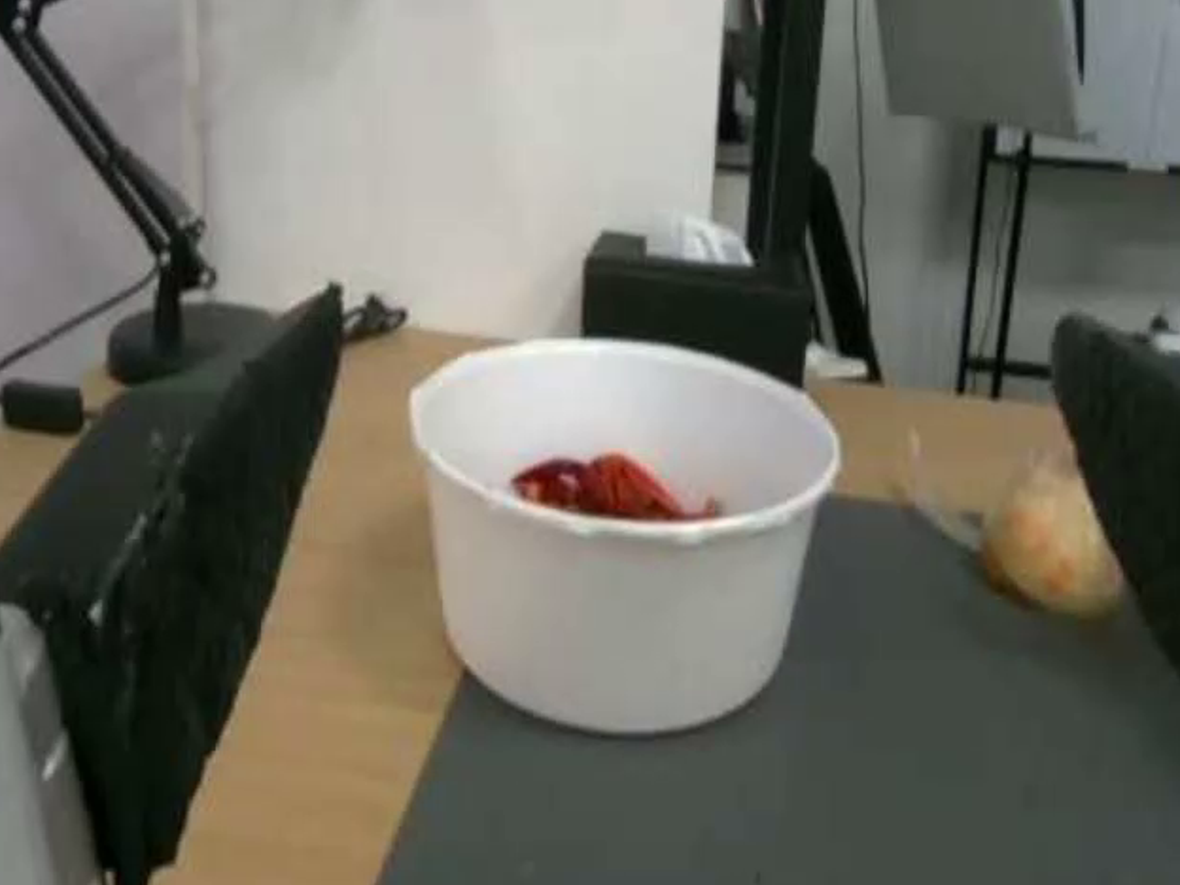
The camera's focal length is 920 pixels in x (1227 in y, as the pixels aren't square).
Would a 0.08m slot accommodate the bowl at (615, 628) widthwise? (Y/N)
N
